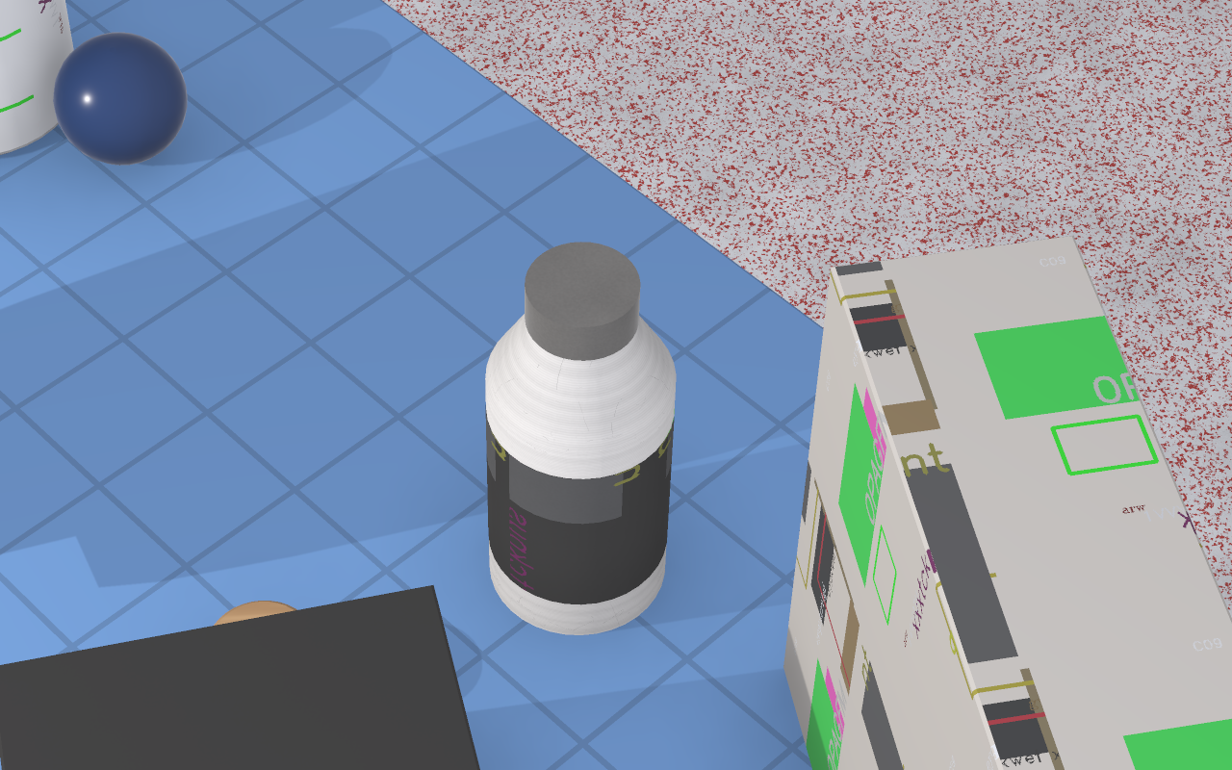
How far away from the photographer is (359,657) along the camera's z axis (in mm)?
712

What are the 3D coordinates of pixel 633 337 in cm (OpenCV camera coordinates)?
(0.5, -1.2, 72.8)

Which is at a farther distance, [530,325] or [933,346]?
[530,325]

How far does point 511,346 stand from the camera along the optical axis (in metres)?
0.735

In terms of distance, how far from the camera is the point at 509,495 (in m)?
0.758

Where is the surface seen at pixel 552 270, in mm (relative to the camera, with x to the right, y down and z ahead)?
(-16, -30, 721)

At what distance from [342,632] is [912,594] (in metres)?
0.167

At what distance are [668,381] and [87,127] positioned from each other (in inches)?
9.66

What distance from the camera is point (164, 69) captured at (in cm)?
88.9

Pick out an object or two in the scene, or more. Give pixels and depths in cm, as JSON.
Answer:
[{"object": "bottle", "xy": [579, 447], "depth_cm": 73.0}]

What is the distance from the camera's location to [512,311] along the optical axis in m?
0.874

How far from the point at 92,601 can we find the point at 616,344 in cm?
18.5

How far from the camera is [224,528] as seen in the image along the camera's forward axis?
816mm

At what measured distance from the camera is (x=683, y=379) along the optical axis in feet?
2.811

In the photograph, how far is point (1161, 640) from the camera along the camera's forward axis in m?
0.591

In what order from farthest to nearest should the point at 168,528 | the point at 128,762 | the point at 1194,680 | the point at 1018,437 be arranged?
the point at 168,528
the point at 128,762
the point at 1018,437
the point at 1194,680

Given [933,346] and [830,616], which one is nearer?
[933,346]

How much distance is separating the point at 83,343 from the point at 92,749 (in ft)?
0.661
